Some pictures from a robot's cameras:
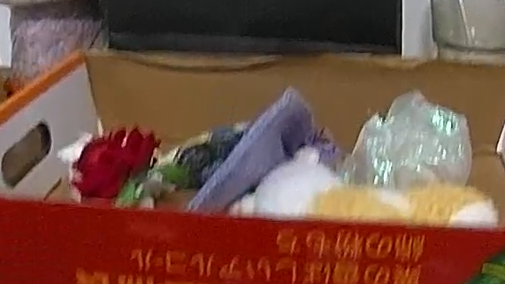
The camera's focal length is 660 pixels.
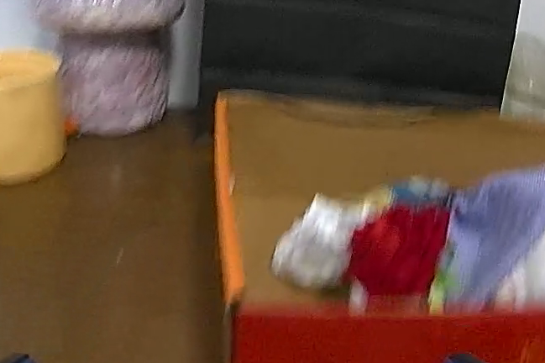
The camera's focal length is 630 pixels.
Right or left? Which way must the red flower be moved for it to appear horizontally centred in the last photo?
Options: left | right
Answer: left
